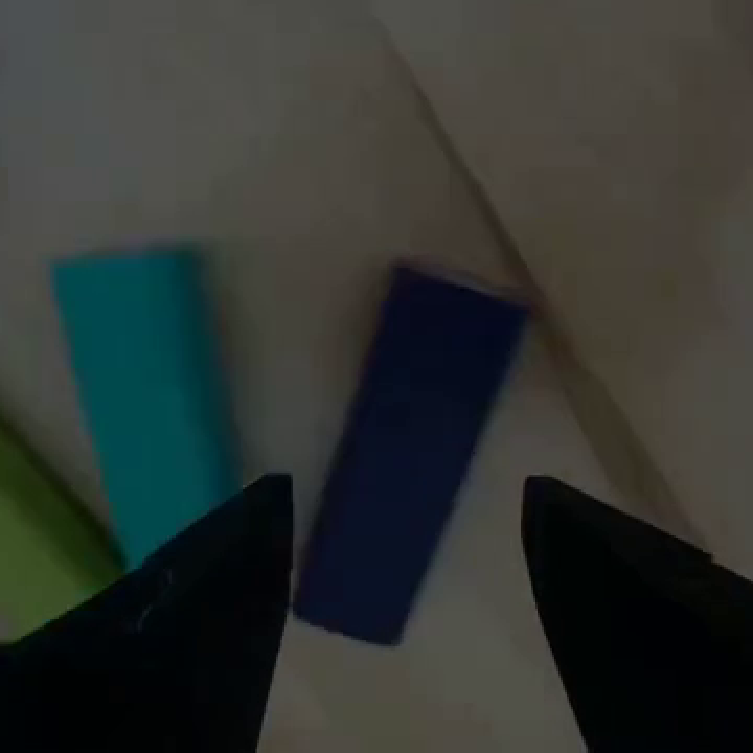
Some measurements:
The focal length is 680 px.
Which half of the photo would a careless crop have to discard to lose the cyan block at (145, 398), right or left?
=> left
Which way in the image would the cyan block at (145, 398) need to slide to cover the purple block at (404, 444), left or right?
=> right
